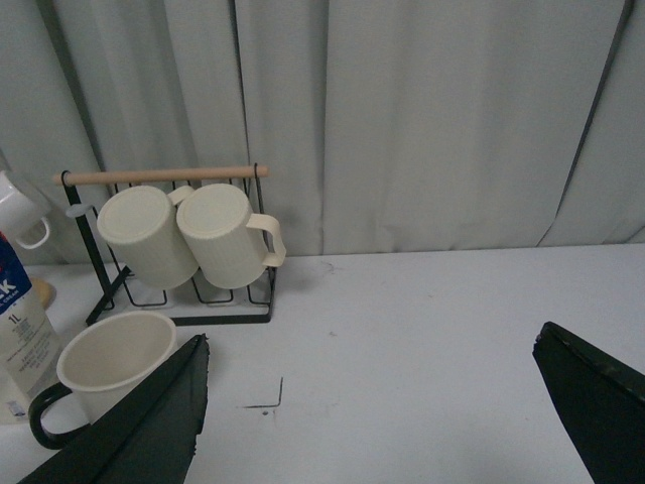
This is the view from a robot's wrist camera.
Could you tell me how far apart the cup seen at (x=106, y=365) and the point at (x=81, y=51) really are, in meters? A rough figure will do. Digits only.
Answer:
0.35
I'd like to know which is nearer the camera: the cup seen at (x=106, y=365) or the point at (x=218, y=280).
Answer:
cup seen at (x=106, y=365)
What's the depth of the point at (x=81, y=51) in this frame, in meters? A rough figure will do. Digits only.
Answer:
0.45
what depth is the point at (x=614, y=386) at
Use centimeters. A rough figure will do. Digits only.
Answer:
7
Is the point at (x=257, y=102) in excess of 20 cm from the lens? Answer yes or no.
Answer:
yes
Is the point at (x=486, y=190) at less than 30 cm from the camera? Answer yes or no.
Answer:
no
